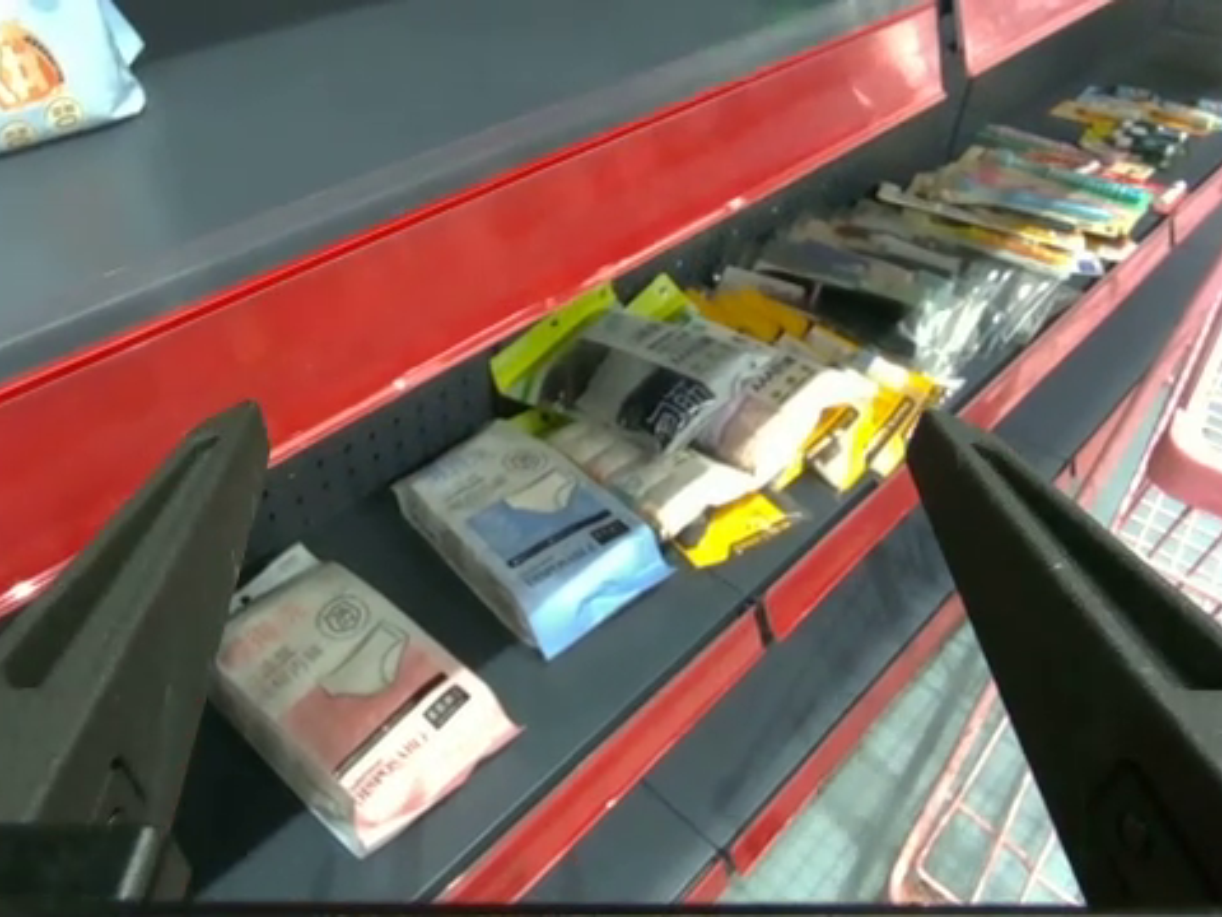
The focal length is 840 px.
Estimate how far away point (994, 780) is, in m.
1.004
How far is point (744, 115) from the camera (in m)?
0.274
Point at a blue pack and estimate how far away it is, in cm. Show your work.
Position in the image: (535, 533)
Edges: (471, 587), (586, 480)
Size in the image = sqrt((586 - 471)**2 + (587 - 480)**2) = 157 px
Physical size ~ 12.3 cm
Depth = focal length * physical size / size in the image = 840 * 12.3 / 157 = 65.8 cm
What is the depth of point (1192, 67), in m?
1.358
